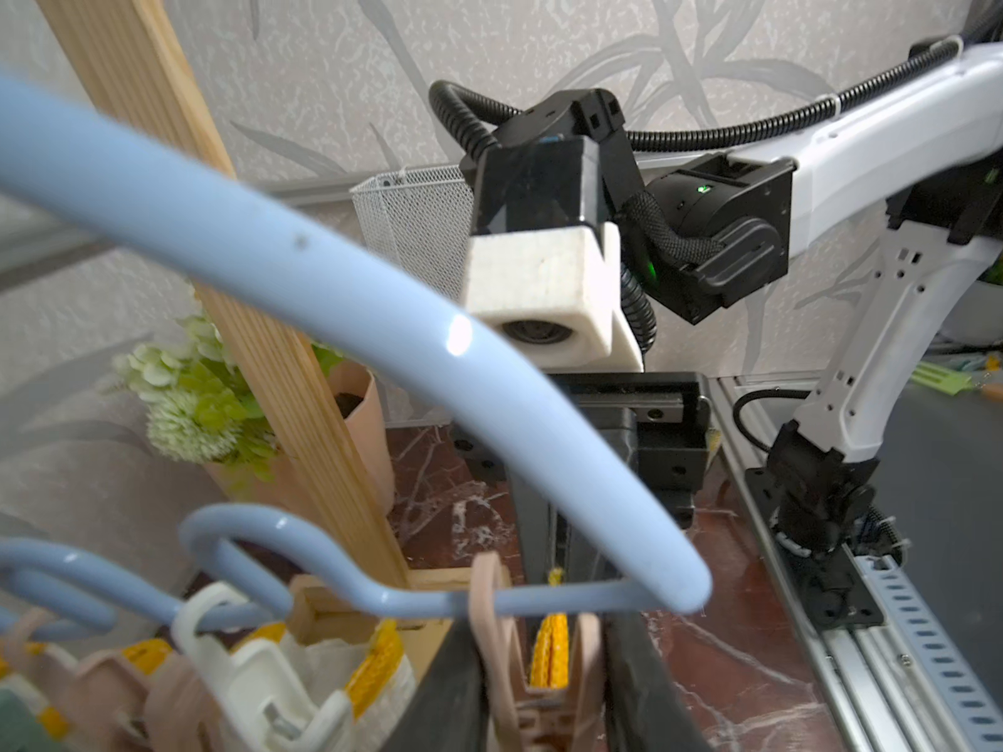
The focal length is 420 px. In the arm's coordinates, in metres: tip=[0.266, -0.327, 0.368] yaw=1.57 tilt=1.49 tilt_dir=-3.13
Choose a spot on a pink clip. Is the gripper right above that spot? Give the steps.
Pink clip: at (503, 626)
Where the gripper would land: below the image
Gap right in the image ~ -0.006 m
Gap up in the image ~ -0.013 m, after correcting for the viewing angle (in raw pixels, the point is above the landing spot)
Image right, in the arm's axes = (cos(yaw), sin(yaw)) = (cos(1.57), sin(1.57)) = (0.001, 1.000)
Image up, in the arm's axes = (-sin(yaw), cos(yaw)) = (-1.000, 0.001)
Move = gap right * image right + gap up * image up = -0.006 * (0.001, 1.000) + (-0.013) * (-1.000, 0.001) = (0.013, -0.006) m
Target = tip + move = (0.266, -0.327) + (0.013, -0.006) = (0.279, -0.333) m
Length of the move = sqrt(0.013**2 + (-0.006)**2) = 0.014 m
Lined up (within 0.02 m)? 0.014 < 0.02, so yes
